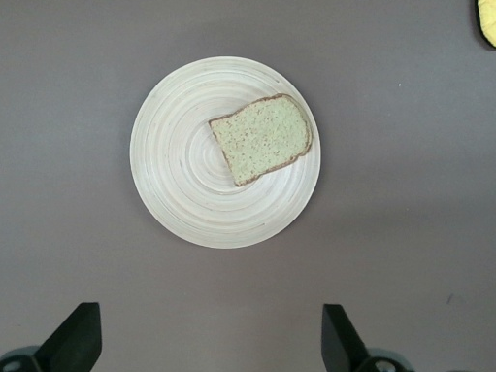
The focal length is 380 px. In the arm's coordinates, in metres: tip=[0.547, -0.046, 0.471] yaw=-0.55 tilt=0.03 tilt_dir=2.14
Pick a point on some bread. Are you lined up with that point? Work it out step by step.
Bread: at (263, 136)
Spot straight below the gripper: (237, 200)
Offset right in the picture ≈ 0.044 m
Offset up in the picture ≈ 0.102 m
Picture right, in the arm's axes = (cos(yaw), sin(yaw)) = (cos(-0.55), sin(-0.55)) = (0.853, -0.523)
Picture up, in the arm's axes = (-sin(yaw), cos(yaw)) = (0.523, 0.853)
Move = offset right · picture right + offset up · picture up = 0.044 · (0.853, -0.523) + 0.102 · (0.523, 0.853) = (0.091, 0.064) m
New position = tip + move = (0.547, -0.046) + (0.091, 0.064) = (0.638, 0.018) m
Length of the move = √(0.091² + 0.064²) = 0.111 m
Lined up (within 0.02 m)? 0.111 ≥ 0.02, so no
